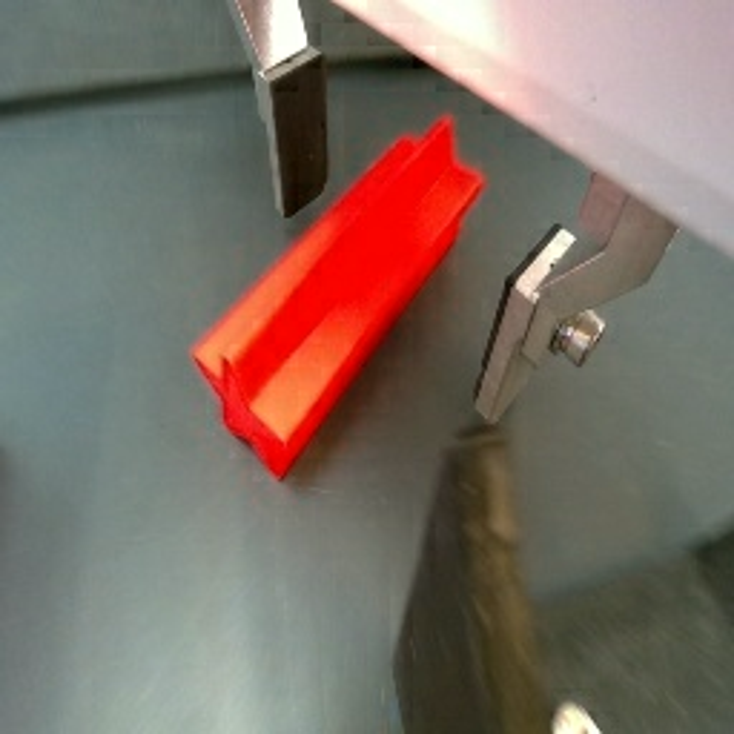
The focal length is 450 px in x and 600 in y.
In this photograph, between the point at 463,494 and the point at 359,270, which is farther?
the point at 359,270

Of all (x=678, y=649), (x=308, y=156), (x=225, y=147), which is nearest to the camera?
(x=678, y=649)

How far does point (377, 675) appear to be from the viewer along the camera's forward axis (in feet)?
0.338

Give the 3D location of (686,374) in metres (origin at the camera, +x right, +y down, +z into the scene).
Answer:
(0.107, 0.001, 0.145)

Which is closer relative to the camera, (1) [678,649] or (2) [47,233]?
(1) [678,649]

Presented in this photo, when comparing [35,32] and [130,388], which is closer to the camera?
[130,388]

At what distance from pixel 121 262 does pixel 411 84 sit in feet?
0.505

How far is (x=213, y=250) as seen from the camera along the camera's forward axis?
0.556 feet

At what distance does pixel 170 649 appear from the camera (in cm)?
10.5

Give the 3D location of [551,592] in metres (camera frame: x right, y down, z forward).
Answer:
(0.049, 0.042, 0.112)

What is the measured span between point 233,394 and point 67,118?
0.572 feet

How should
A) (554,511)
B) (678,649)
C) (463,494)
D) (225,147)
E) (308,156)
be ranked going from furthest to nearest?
(225,147)
(308,156)
(554,511)
(678,649)
(463,494)

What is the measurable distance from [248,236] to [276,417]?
3.29 inches

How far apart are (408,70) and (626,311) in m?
0.146

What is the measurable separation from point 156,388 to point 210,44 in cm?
14.5

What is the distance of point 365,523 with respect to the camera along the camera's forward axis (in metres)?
0.120

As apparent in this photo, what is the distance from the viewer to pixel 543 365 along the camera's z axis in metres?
0.146

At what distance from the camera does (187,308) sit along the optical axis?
0.511 feet

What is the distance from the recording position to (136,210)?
0.592ft

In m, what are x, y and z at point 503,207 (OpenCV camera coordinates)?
(0.060, -0.050, 0.184)

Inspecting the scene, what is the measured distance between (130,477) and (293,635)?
0.190ft

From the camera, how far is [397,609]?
0.361 ft

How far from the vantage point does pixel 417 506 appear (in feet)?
0.402
